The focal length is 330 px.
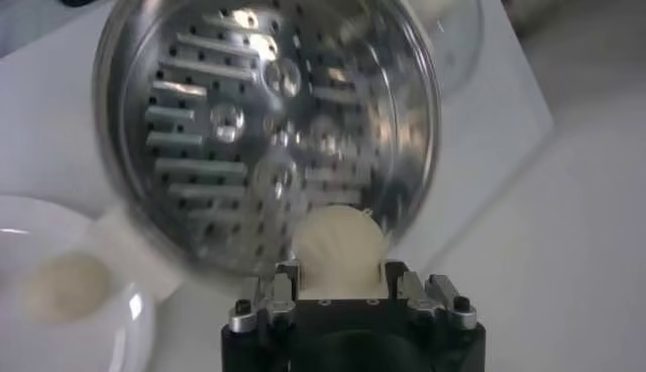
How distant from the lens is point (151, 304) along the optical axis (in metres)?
0.425

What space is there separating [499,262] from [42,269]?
2.100 ft

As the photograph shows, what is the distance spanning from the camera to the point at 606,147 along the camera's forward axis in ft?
2.081

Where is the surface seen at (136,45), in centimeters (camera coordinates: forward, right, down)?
(25.7, -14.7, -11.4)

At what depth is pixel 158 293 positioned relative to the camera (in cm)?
43.8

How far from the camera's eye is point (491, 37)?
0.624 meters

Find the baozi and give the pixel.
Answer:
(336, 243)

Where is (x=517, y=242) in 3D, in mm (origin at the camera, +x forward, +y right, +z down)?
(562, 326, 85)

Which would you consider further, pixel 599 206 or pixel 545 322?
pixel 599 206

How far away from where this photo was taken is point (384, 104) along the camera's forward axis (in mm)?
345

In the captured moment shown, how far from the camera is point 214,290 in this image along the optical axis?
465mm

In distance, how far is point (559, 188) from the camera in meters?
0.611

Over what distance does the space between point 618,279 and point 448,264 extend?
0.763ft

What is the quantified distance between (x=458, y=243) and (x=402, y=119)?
1.190 feet

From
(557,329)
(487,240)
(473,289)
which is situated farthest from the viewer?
(487,240)

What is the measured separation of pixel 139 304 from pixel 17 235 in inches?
6.11

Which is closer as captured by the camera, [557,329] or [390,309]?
[390,309]

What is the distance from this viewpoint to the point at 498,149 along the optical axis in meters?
0.641
